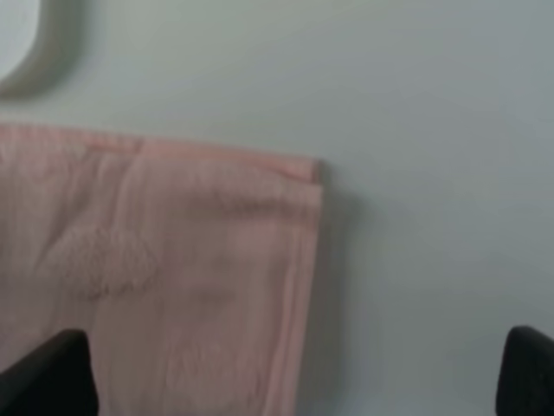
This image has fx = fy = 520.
**Question:** how much further forward from the fingertips to the white tray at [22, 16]
Report lengths in centimetres. Roughly is fine. Number only.
**Answer:** 16

**Question:** Relative to the gripper's current aim, how far over and up or down is the white tray? Report lengths in centimetres. Roughly is fine. Number only. Count right and down as positive.
**Answer:** [-12, -6]

**Question:** Is the pink cloth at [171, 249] left or right of the gripper, and by how much? Report lengths in centimetres. Roughly is fine. Number only. Use signs: + is right.
**Answer:** -5

